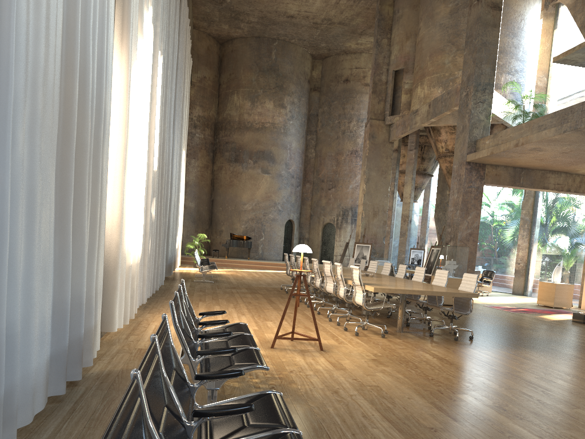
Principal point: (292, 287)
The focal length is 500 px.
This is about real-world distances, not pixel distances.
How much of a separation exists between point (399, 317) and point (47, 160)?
605cm

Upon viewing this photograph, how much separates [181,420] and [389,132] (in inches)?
781

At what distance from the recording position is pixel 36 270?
2.95 meters

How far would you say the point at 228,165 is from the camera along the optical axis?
26266mm

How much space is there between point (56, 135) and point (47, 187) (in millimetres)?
405

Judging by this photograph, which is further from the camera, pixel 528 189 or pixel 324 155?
pixel 324 155

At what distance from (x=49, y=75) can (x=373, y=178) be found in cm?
1824

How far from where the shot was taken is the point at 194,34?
24985mm

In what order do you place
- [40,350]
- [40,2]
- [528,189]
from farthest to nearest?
[528,189] → [40,350] → [40,2]

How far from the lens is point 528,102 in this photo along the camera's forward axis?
1289 centimetres

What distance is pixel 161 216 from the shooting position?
1052 cm

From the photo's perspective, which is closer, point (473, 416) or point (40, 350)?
point (40, 350)

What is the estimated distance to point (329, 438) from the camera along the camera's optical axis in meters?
3.37

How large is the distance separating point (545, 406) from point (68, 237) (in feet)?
13.7

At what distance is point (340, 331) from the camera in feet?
25.2

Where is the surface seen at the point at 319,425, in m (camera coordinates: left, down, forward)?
(-0.19, 0.99, 3.59)

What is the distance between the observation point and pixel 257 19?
23345mm

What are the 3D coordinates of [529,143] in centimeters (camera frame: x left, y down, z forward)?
(-517, -315, 1097)

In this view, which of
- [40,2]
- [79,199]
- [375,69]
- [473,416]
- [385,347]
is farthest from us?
[375,69]

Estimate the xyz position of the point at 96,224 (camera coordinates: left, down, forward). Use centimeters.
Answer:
(167, -53, 429)

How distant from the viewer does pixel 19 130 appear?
257cm

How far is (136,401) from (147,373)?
26 cm

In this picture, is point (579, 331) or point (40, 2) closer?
point (40, 2)
